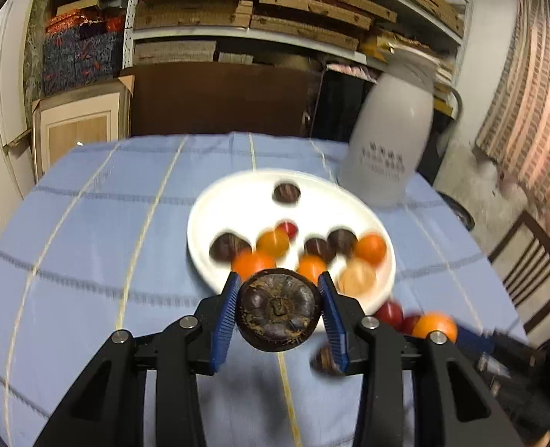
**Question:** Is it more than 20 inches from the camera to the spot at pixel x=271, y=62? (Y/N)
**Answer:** Y

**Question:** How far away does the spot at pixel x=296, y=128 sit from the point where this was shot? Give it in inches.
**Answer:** 43.4

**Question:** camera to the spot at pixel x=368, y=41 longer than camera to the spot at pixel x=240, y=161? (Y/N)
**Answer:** Y

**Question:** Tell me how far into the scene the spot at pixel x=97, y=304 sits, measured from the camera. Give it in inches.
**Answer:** 7.3

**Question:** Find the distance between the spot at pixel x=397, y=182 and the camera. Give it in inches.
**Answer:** 14.7

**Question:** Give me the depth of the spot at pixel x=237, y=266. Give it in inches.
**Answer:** 8.4

